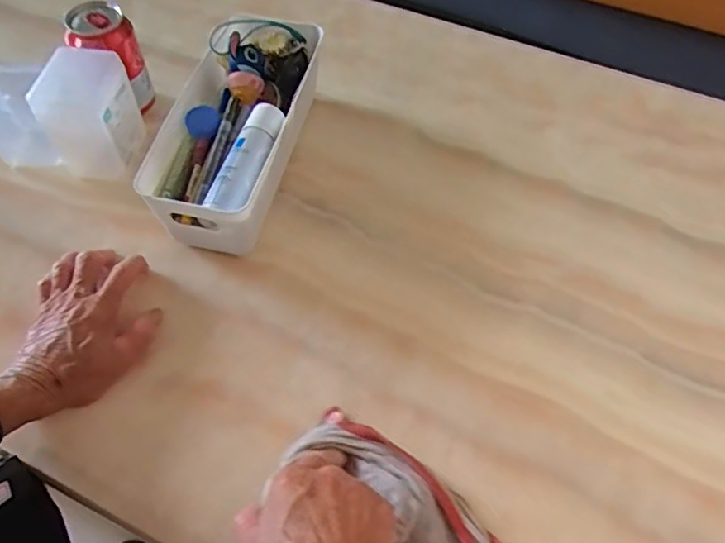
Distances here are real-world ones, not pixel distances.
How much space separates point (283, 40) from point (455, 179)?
229 millimetres

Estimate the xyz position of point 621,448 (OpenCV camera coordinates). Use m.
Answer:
(0.195, 0.133, 0.449)

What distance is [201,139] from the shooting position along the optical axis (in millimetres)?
540

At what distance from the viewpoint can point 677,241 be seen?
0.557 meters

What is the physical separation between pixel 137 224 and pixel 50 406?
0.185m

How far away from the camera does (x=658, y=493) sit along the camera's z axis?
1.421 feet

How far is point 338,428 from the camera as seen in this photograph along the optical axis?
43.9 centimetres

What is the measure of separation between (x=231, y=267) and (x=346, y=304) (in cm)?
11.4

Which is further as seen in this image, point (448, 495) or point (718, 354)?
point (718, 354)

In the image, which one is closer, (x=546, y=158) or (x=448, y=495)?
(x=448, y=495)

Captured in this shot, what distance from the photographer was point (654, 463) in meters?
0.444

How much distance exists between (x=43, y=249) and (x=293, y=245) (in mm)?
243

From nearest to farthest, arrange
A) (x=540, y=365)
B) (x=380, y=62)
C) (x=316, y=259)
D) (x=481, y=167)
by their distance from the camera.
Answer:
(x=540, y=365)
(x=316, y=259)
(x=481, y=167)
(x=380, y=62)

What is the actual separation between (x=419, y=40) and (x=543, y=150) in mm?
243

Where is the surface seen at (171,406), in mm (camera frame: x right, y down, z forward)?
(-149, 105, 454)

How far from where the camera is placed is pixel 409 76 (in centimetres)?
70.5

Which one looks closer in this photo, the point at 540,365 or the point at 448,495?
the point at 448,495

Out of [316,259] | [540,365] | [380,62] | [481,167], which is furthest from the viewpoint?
[380,62]

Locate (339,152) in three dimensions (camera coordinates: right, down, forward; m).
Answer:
(-0.024, -0.125, 0.612)

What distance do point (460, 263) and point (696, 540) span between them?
0.273 meters

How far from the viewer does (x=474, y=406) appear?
46.5 cm

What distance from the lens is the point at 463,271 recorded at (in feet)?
1.767

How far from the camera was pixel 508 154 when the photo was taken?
621mm
